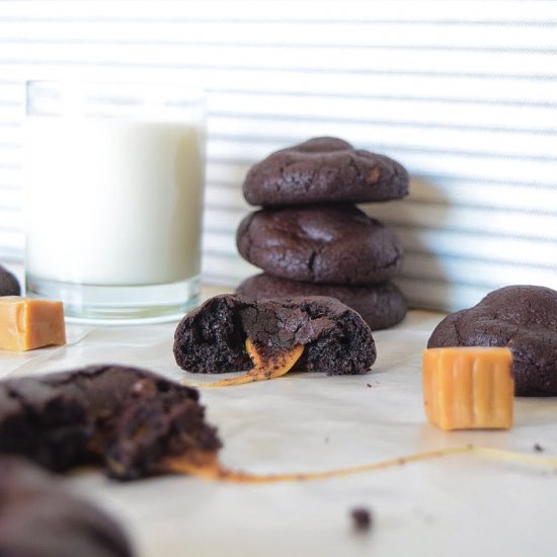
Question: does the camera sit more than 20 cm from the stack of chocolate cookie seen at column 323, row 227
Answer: Yes.

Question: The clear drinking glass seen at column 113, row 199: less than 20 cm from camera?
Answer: No.

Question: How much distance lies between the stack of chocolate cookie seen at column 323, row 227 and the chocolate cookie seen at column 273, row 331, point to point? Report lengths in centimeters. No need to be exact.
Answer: Around 6 cm.

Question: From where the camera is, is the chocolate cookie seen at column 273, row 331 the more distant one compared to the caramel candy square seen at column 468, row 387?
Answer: Yes.

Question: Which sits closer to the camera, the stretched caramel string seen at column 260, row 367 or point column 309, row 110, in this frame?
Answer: The stretched caramel string seen at column 260, row 367.

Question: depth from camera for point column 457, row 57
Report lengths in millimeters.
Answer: Around 475 mm.

